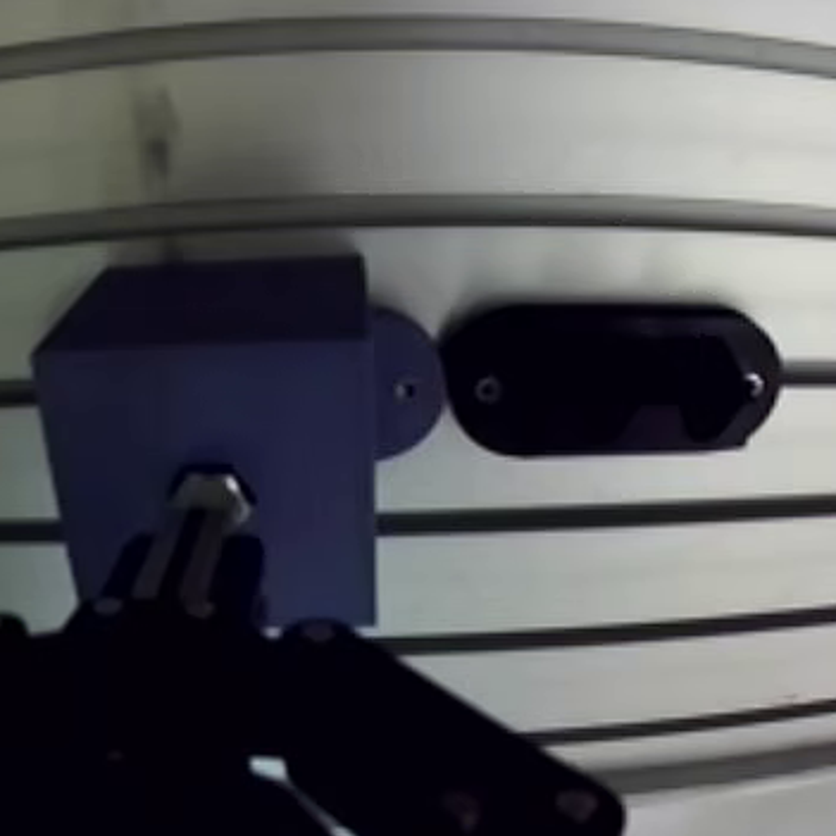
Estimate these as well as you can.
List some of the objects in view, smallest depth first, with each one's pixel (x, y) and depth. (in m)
blue box: [260, 370]; 0.193 m
black oval plastic part: [522, 379]; 0.255 m

